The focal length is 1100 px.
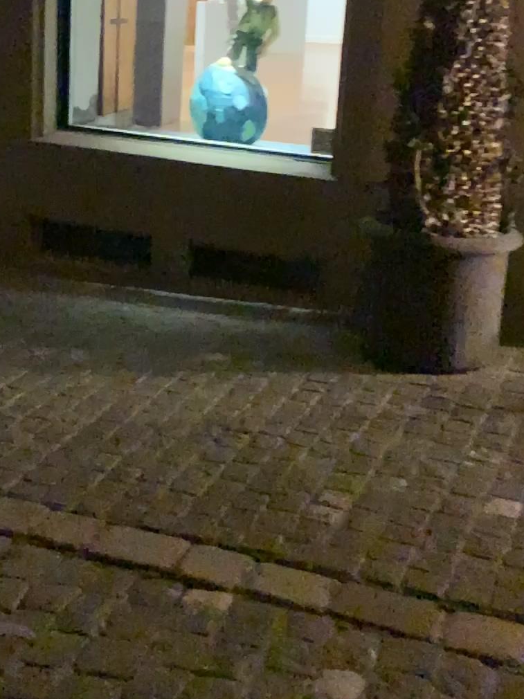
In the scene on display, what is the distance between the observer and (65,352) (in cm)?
420

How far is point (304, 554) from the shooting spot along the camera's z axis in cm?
289

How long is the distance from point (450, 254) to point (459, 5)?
0.88 metres

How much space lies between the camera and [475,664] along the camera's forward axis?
251 cm

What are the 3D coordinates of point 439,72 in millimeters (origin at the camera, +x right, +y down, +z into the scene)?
(641, -994, 3896)

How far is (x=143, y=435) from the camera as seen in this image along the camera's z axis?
11.6 feet

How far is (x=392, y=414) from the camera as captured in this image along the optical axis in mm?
3685

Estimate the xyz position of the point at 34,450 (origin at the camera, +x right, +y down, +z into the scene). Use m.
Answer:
(-0.70, 0.31, 3.43)

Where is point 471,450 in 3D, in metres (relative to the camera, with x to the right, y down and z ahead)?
(0.63, 0.30, 3.44)

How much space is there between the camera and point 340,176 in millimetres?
4725

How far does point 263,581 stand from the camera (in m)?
2.77

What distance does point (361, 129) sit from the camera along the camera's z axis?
4.61 m

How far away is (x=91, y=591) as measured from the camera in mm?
2722
